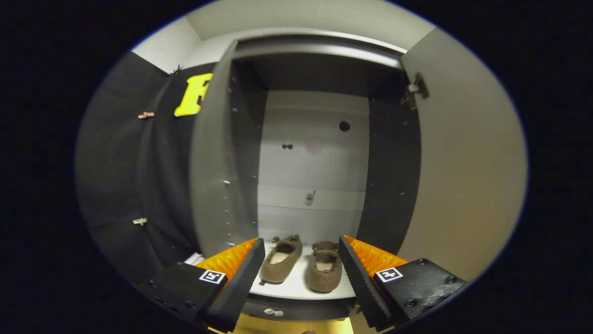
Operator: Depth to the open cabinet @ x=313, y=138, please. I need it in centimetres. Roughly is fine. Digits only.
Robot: 43
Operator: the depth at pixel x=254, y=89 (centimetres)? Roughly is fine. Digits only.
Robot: 35
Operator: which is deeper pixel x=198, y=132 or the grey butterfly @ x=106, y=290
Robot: no grey butterfly visible
